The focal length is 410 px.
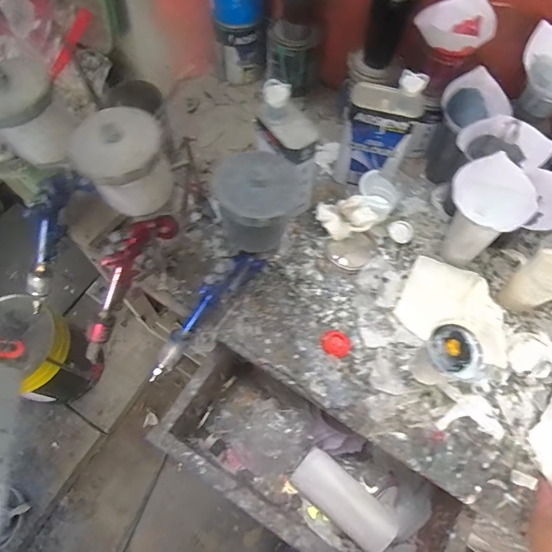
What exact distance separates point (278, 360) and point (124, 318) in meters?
1.010

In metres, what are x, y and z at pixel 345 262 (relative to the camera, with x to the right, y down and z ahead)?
(0.124, -0.024, 0.730)

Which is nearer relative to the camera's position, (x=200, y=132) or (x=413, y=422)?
(x=413, y=422)

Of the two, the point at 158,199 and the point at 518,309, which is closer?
the point at 158,199

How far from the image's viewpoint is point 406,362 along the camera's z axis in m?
0.647

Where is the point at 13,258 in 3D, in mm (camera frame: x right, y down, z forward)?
(-1076, -74, 1678)

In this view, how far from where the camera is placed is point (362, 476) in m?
0.788

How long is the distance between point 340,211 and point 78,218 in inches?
18.56

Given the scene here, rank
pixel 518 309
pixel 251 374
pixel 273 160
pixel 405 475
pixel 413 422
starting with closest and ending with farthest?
pixel 273 160 → pixel 413 422 → pixel 518 309 → pixel 405 475 → pixel 251 374

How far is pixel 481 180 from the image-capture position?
62.3cm

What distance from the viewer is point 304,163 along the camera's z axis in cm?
66.6

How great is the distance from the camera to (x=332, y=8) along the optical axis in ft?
2.613

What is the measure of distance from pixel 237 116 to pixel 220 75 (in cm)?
12.8

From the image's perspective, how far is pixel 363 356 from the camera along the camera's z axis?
0.653 meters

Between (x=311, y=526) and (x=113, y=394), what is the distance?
0.921 metres

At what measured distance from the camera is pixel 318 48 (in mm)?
846

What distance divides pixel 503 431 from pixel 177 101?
89.6cm

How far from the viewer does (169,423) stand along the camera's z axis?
26.88 inches

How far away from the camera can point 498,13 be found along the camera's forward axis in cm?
66.5

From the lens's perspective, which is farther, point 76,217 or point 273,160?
point 76,217

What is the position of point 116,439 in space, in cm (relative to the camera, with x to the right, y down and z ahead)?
(-54.1, 55.3, 138.5)

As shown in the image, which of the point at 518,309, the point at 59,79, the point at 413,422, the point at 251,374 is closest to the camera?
the point at 413,422

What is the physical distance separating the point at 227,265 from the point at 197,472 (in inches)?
13.08
